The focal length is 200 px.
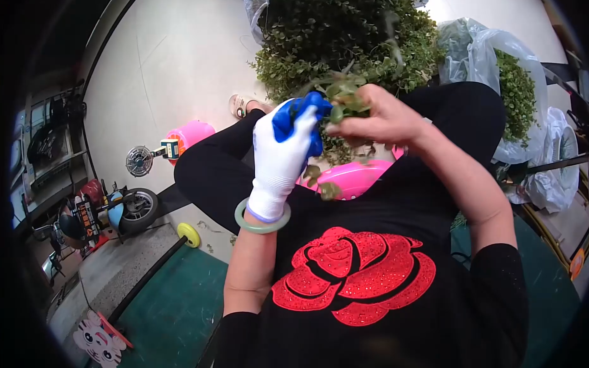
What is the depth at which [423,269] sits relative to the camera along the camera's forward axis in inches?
6.21

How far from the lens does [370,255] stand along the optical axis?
0.207 metres

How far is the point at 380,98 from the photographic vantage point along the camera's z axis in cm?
18.1

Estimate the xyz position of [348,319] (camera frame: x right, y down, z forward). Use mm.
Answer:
(53, 140, 159)

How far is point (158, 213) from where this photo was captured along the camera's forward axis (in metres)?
1.137

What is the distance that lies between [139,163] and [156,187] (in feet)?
2.501

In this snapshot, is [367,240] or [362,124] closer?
[362,124]

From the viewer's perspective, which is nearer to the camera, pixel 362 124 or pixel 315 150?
pixel 362 124

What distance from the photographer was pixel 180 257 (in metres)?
1.046

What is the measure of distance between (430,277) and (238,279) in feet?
0.865

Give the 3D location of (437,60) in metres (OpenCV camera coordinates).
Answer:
(0.524, -0.462, 0.463)

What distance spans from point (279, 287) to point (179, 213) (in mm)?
1229

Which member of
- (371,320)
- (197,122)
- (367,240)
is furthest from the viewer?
(197,122)

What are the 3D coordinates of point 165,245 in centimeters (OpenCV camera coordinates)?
(-92.9, 43.9, 111.3)

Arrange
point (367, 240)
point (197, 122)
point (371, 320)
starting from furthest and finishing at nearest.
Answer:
point (197, 122) > point (367, 240) > point (371, 320)

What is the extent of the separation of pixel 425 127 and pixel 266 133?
18.2 centimetres

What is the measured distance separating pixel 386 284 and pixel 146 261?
54.19 inches

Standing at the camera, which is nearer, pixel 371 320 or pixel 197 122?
pixel 371 320

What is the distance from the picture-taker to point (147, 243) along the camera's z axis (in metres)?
0.992

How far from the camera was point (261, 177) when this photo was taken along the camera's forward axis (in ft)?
0.706

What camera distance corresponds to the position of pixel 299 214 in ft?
1.327

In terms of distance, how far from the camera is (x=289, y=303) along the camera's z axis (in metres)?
0.185

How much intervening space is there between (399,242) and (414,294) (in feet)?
0.256
